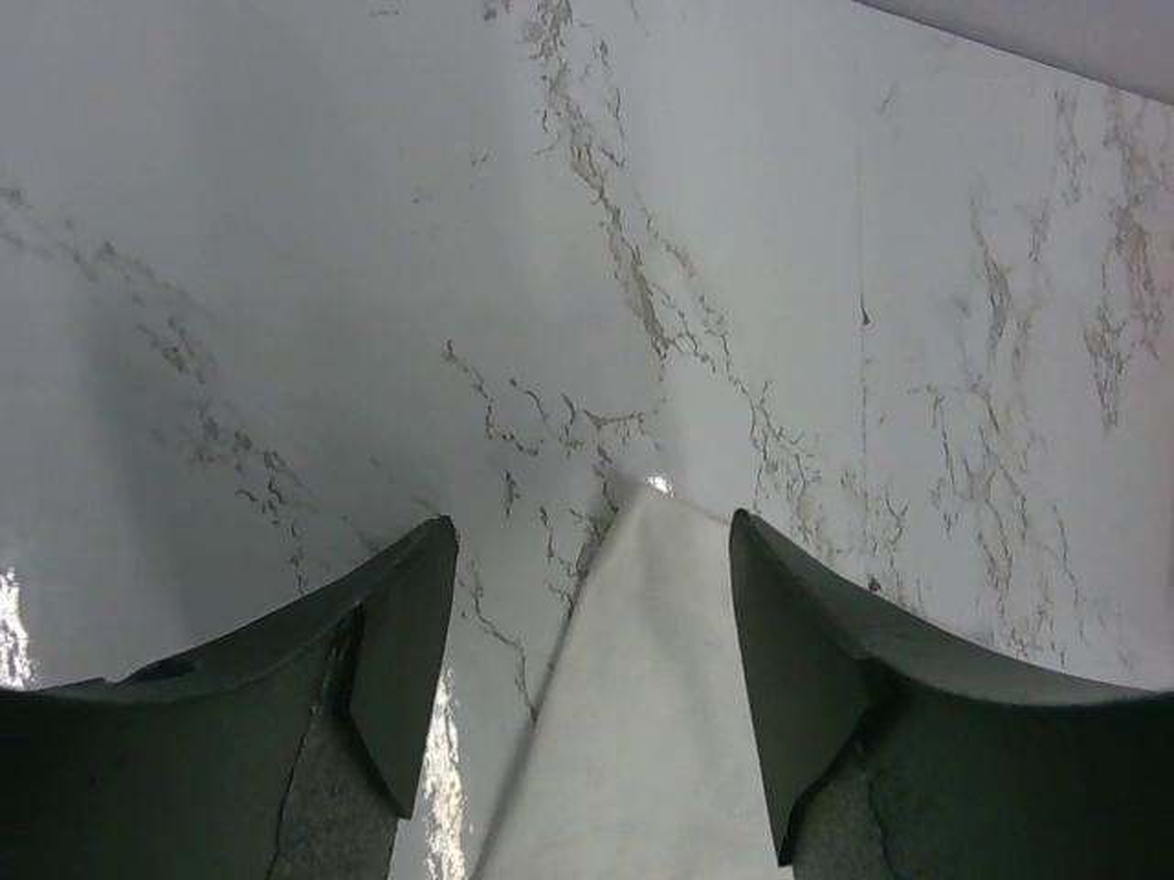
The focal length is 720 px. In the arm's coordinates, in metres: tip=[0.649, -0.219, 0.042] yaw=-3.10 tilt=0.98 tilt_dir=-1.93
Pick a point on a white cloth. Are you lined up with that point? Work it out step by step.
White cloth: at (642, 783)
Spot straight below the gripper: (549, 524)
Error right in the image ≈ 0.029 m
Error up in the image ≈ -0.069 m
Image right, in the arm's axes = (cos(yaw), sin(yaw)) = (cos(-3.10), sin(-3.10)) = (-0.999, -0.042)
Image up, in the arm's axes = (-sin(yaw), cos(yaw)) = (0.042, -0.999)
Move = error right × image right + error up × image up = 0.029 × (-0.999, -0.042) + (-0.069) × (0.042, -0.999) = (-0.032, 0.068) m
Target = tip + move = (0.649, -0.219) + (-0.032, 0.068) = (0.617, -0.151) m
Distance to move = √((-0.032)² + 0.068²) = 0.075 m
Lined up (within 0.02 m)? 0.075 ≥ 0.02, so no
